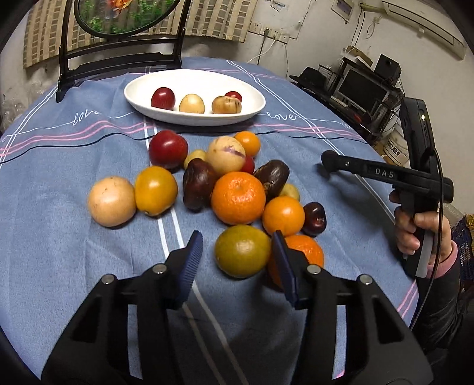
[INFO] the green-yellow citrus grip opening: 37 millimetres
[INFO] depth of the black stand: 320 millimetres
